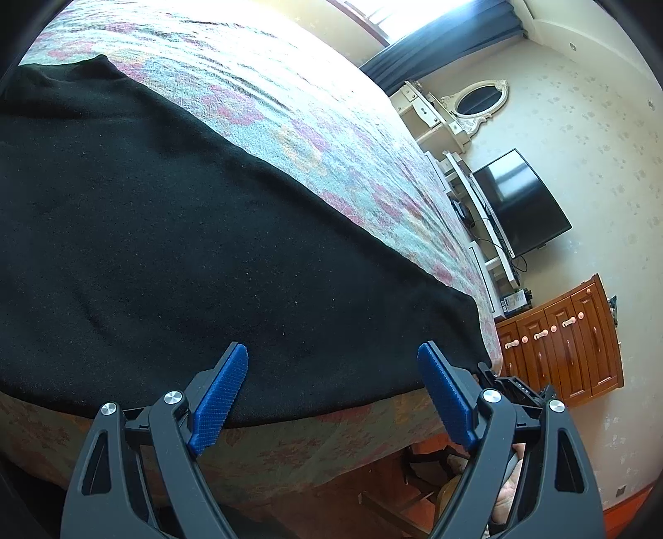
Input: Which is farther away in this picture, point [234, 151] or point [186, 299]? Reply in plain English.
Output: I'd go with point [234, 151].
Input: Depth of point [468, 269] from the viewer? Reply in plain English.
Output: Point [468, 269] sits about 58.8 centimetres away.
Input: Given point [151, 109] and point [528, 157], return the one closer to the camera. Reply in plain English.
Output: That's point [151, 109].
